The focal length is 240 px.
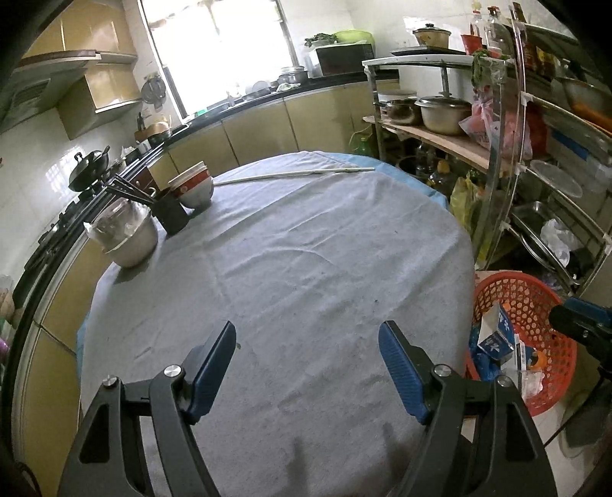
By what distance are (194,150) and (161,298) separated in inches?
53.63

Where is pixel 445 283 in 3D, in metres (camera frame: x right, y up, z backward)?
(0.172, -0.025, -0.252)

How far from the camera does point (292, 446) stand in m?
0.177

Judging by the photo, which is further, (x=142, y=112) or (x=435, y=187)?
(x=142, y=112)

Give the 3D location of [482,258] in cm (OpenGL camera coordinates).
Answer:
(59.8, 1.3, -63.1)

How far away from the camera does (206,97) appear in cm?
155.7

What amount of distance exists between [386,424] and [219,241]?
16.27 inches

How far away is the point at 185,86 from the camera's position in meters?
1.434

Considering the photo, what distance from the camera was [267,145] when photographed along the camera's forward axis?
4.686 feet

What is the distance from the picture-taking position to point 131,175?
85.7 cm

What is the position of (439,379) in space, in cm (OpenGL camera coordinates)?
(4.7, -4.1, -6.6)

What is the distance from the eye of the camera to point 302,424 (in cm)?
19.1

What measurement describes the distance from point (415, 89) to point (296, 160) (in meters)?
1.174

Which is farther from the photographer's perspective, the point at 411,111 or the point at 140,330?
the point at 411,111

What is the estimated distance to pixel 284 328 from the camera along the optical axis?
276mm

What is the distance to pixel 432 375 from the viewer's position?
6.9 centimetres

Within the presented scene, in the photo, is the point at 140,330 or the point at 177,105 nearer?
the point at 140,330

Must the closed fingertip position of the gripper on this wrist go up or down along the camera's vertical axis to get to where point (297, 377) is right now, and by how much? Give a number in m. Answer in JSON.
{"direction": "down", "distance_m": 0.088}

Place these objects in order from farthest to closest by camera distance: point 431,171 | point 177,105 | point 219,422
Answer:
point 177,105 > point 431,171 > point 219,422

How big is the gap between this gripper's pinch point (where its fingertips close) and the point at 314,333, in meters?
0.140

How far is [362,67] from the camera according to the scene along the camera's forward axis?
4.101 feet

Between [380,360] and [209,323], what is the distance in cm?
23.2

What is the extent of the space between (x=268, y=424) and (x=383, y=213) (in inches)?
13.85

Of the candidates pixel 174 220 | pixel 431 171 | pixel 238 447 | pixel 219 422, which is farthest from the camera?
pixel 431 171

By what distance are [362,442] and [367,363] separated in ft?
0.279

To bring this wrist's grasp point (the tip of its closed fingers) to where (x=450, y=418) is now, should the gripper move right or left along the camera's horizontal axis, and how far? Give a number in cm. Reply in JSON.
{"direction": "right", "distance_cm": 4.4}

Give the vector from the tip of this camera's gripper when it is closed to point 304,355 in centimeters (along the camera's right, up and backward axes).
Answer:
(-0.1, -6.8, -11.5)
